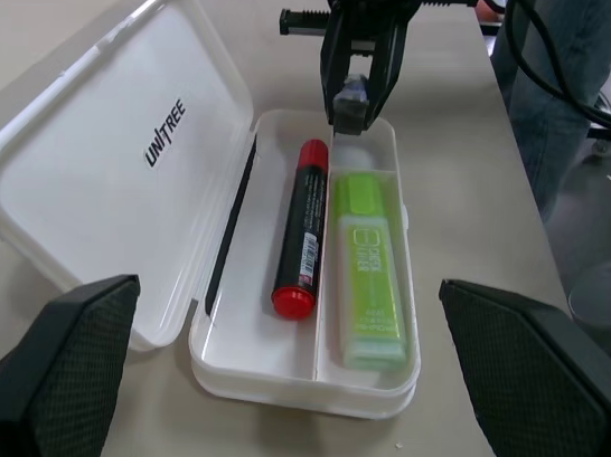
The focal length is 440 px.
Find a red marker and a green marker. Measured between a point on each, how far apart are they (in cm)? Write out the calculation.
Red marker: at (300, 229), depth ≈ 20.6 cm
Green marker: at (368, 262), depth ≈ 20.0 cm
Difference across the image ≈ 3.4 cm
Depth difference = 20.6 - 20.0 = 0.6 cm
Distance = √(difference across the image² + depth difference²) = √(3.4² + 0.6²) = 3.5 cm
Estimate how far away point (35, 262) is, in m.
0.132
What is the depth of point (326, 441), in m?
0.160
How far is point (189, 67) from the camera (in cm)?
22.9
